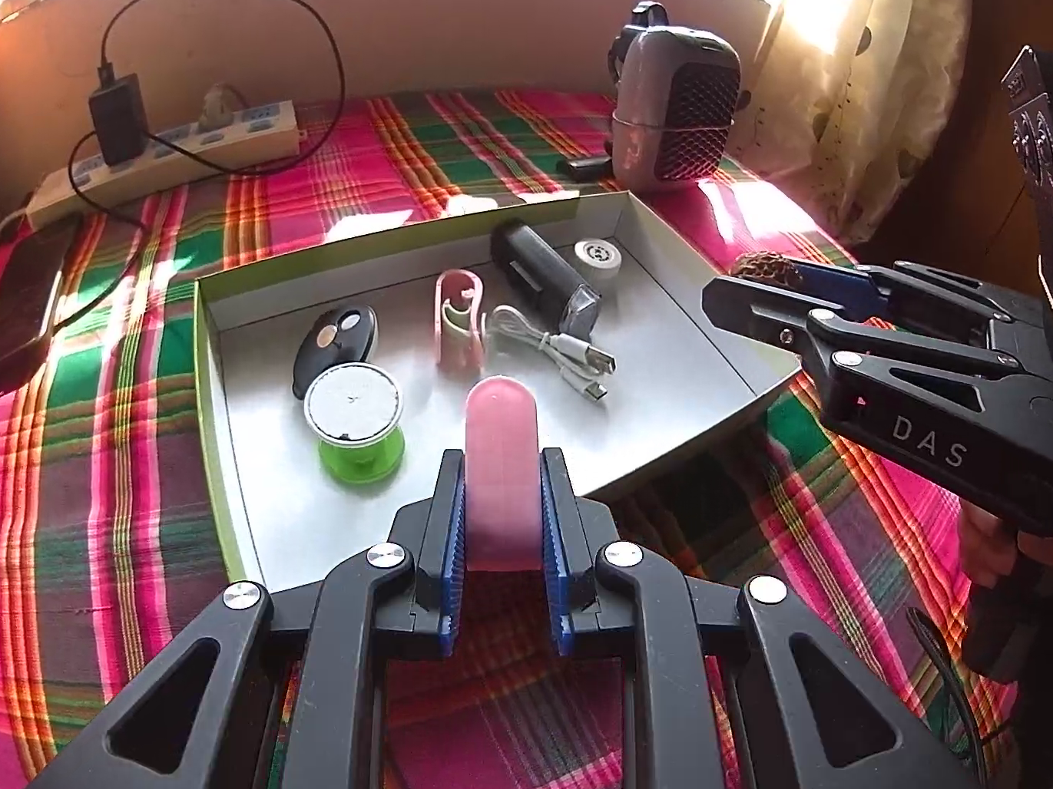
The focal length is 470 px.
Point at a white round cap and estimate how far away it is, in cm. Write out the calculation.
Position in the image: (598, 259)
Opposite edges: (579, 242), (616, 279)
Size in the image = √((616 − 579)² + (279 − 242)²) = 52 px
True size ≈ 2.8 cm
Distance from the camera = focal length × true size / size in the image = 470 × 2.8 / 52 = 25.3 cm
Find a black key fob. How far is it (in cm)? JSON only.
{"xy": [336, 344], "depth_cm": 18.2}
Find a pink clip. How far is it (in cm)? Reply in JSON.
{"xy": [458, 321], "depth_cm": 20.9}
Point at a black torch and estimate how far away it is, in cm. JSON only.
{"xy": [539, 278], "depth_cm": 22.0}
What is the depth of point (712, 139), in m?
0.323
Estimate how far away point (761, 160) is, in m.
0.653
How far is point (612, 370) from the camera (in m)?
0.201
